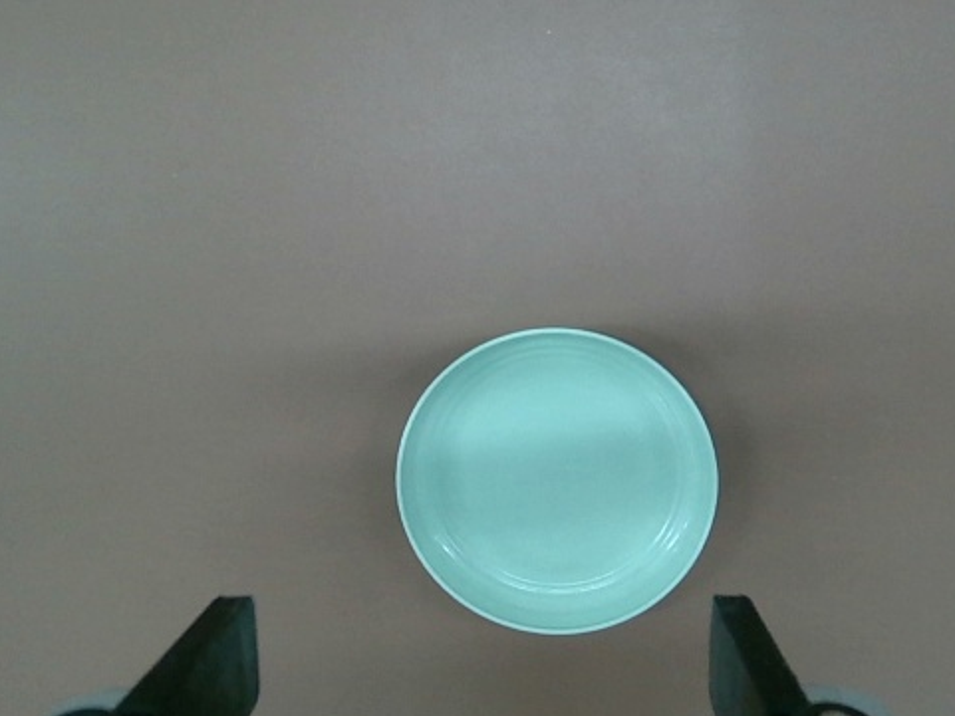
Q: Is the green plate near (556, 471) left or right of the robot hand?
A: right
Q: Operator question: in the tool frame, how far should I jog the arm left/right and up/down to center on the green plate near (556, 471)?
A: 24 mm right; 62 mm down
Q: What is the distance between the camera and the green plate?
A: around 492 mm
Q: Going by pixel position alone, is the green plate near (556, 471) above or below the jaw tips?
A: above
